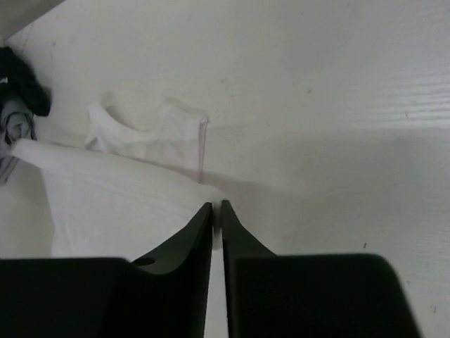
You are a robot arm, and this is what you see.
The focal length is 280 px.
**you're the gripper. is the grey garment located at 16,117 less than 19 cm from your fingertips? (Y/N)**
N

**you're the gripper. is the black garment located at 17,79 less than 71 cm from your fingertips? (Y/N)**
Y

